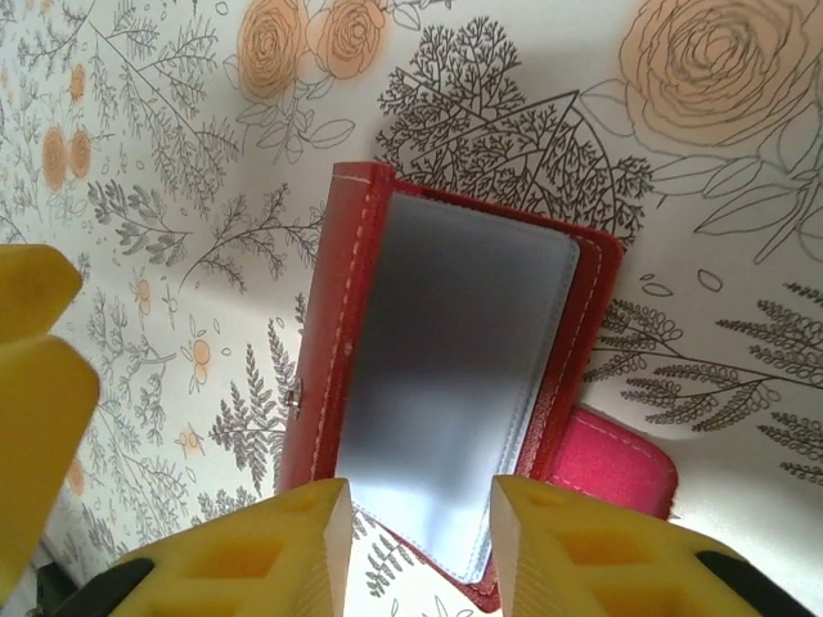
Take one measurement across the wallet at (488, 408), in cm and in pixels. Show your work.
Actual size ≈ 10.1 cm
Edge pixels: (455, 583), (527, 212)
Size in pixels = sqrt((527 - 455)^2 + (583 - 212)^2) = 378 px
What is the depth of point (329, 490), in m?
0.084
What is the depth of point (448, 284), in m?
0.121
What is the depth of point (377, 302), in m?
0.127
